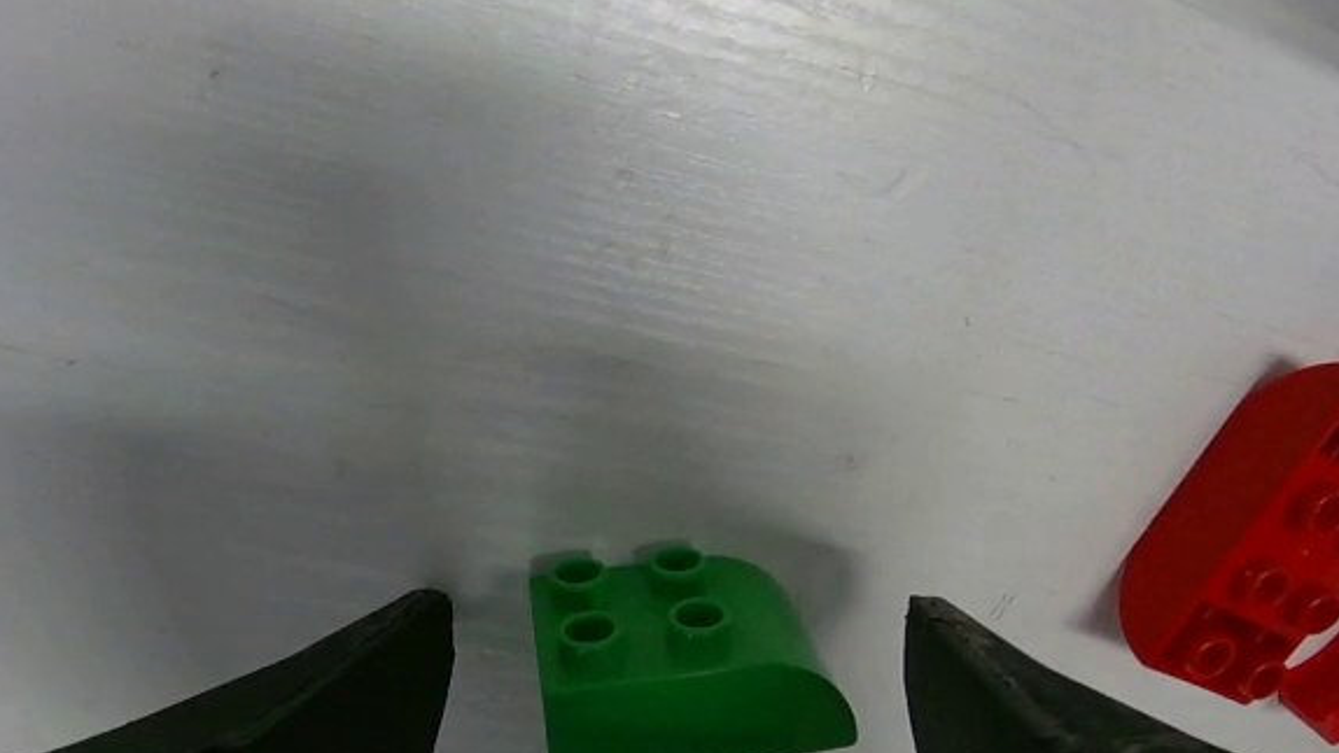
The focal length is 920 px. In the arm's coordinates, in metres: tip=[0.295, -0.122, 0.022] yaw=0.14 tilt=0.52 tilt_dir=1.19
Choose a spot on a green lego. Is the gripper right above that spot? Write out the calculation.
Green lego: at (679, 665)
Going straight down, the gripper lands at: (672, 615)
Error right in the picture ≈ -0.004 m
Error up in the picture ≈ 0.004 m
Picture right, in the arm's axes = (cos(yaw), sin(yaw)) = (cos(0.14), sin(0.14)) = (0.990, 0.140)
Picture up, in the arm's axes = (-sin(yaw), cos(yaw)) = (-0.140, 0.990)
Move = error right × picture right + error up × picture up = -0.004 × (0.990, 0.140) + 0.004 × (-0.140, 0.990) = (-0.005, 0.003) m
Goal = tip + move = (0.295, -0.122) + (-0.005, 0.003) = (0.290, -0.119) m
Distance to move = √((-0.005)² + 0.003²) = 0.006 m
Lined up (within 0.02 m)? 0.006 < 0.02, so yes
